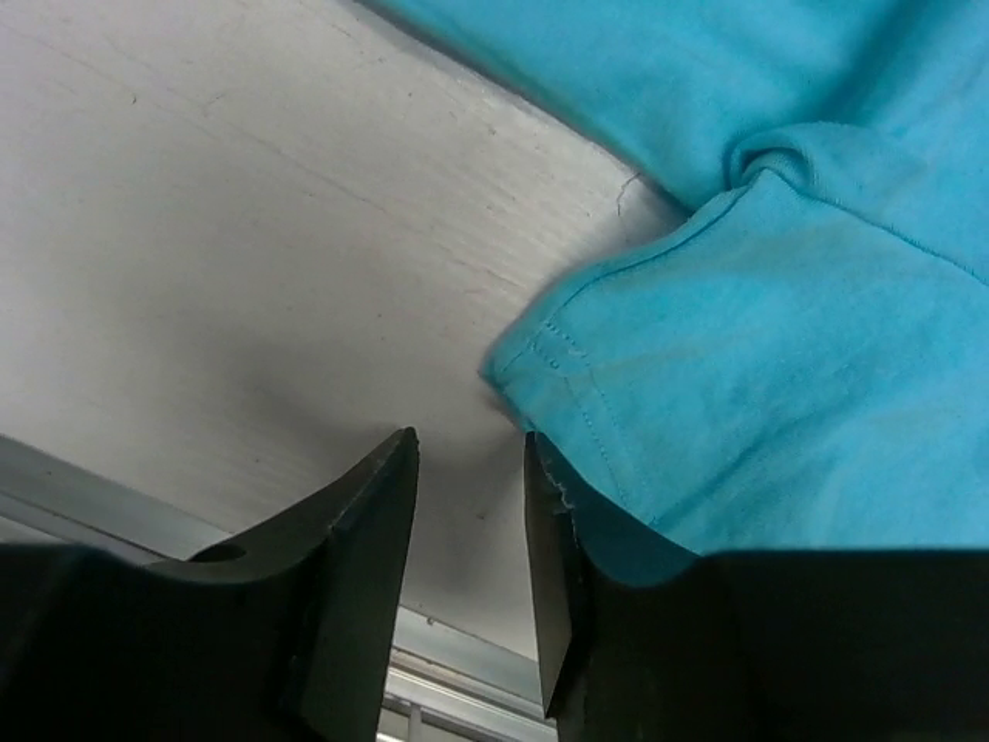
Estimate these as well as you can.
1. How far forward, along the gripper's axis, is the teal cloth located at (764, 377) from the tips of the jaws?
around 1.4cm
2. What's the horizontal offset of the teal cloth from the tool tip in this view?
7.3cm to the right
